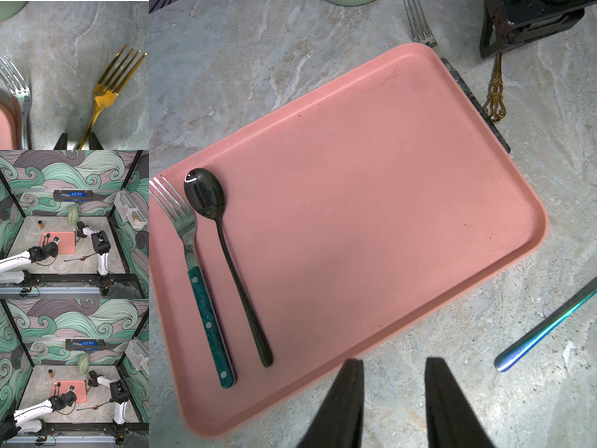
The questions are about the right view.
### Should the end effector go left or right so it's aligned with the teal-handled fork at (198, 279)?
Left.

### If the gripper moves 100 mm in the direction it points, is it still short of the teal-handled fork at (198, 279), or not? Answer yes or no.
yes

